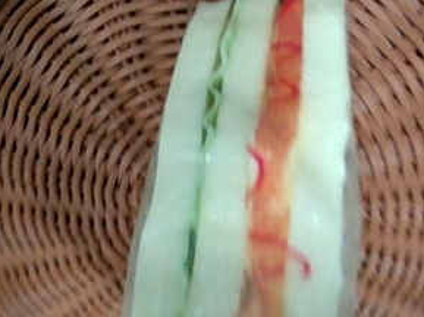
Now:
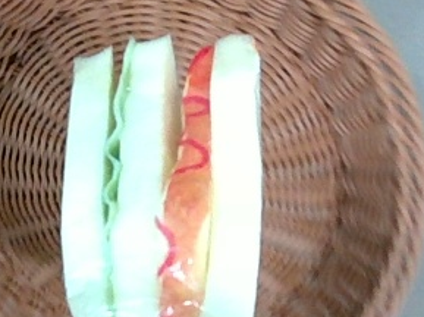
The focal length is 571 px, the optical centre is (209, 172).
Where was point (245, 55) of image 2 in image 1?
moved
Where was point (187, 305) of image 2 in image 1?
moved
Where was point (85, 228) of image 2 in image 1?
moved
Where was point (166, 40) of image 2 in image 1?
moved
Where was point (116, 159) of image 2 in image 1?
moved
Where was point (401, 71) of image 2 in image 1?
out of view
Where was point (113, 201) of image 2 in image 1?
moved
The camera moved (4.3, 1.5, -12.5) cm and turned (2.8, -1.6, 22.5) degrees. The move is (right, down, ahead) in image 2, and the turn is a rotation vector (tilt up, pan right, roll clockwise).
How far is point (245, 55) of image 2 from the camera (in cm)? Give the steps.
In image 1: it moved, so can't triangulate
Depth ~ 15.1 cm
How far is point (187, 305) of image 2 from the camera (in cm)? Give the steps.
In image 1: it moved, so can't triangulate
Depth ~ 12.3 cm
